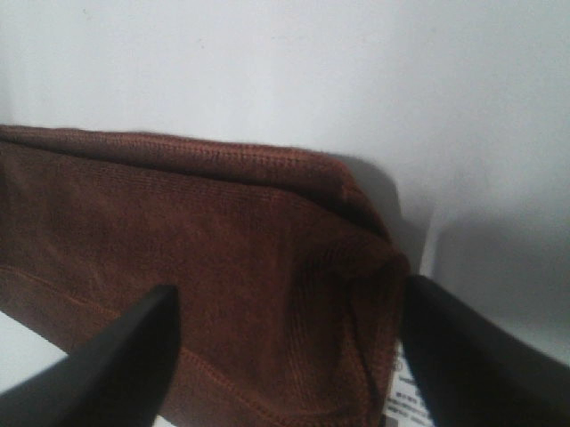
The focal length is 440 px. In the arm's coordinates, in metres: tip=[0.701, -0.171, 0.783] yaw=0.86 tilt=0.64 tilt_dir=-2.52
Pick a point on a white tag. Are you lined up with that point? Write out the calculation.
White tag: at (405, 391)
Where the gripper would land if it went straight down: (311, 296)
Offset right in the image ≈ 0.022 m
Offset up in the image ≈ -0.036 m
Image right, in the arm's axes = (cos(yaw), sin(yaw)) = (cos(0.86), sin(0.86)) = (0.652, 0.758)
Image up, in the arm's axes = (-sin(yaw), cos(yaw)) = (-0.758, 0.652)
Move = offset right × image right + offset up × image up = 0.022 × (0.652, 0.758) + (-0.036) × (-0.758, 0.652) = (0.042, -0.007) m
Target = tip + move = (0.701, -0.171) + (0.042, -0.007) = (0.743, -0.178) m
Distance to move = √(0.042² + (-0.007)²) = 0.043 m
Lined up (within 0.02 m)? 0.043 ≥ 0.02, so no
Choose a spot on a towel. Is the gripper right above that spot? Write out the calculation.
Towel: at (223, 258)
Where the gripper would land if it went straight down: (311, 296)
Offset right in the image ≈ -0.046 m
Offset up in the image ≈ -0.003 m
Image right, in the arm's axes = (cos(yaw), sin(yaw)) = (cos(0.86), sin(0.86)) = (0.652, 0.758)
Image up, in the arm's axes = (-sin(yaw), cos(yaw)) = (-0.758, 0.652)
Move = offset right × image right + offset up × image up = -0.046 × (0.652, 0.758) + (-0.003) × (-0.758, 0.652) = (-0.028, -0.037) m
Target = tip + move = (0.701, -0.171) + (-0.028, -0.037) = (0.673, -0.208) m
Distance to move = √((-0.028)² + (-0.037)²) = 0.046 m
Lined up (within 0.02 m)? 0.046 ≥ 0.02, so no
